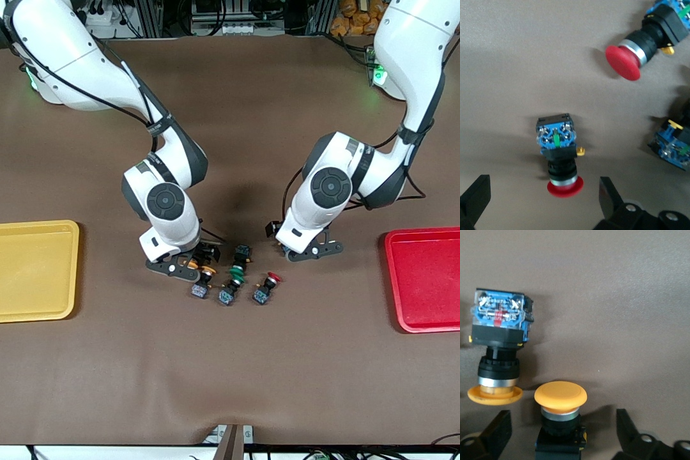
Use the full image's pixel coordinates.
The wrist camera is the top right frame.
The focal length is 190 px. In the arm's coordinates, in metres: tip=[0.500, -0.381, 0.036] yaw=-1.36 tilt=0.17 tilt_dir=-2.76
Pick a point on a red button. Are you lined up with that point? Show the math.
Red button: at (559, 154)
Spot straight below the gripper: (546, 161)
Error right in the image ≈ 0.014 m
Error up in the image ≈ 0.024 m
Image right, in the arm's axes = (cos(yaw), sin(yaw)) = (cos(-1.36), sin(-1.36)) = (0.209, -0.978)
Image up, in the arm's axes = (-sin(yaw), cos(yaw)) = (0.978, 0.209)
Move = error right * image right + error up * image up = 0.014 * (0.209, -0.978) + 0.024 * (0.978, 0.209) = (0.026, -0.009) m
Goal = tip + move = (0.500, -0.381) + (0.026, -0.009) = (0.526, -0.390) m
Distance to move = sqrt(0.026^2 + (-0.009)^2) = 0.028 m
Lined up (within 0.02 m)? 0.028 >= 0.02, so no
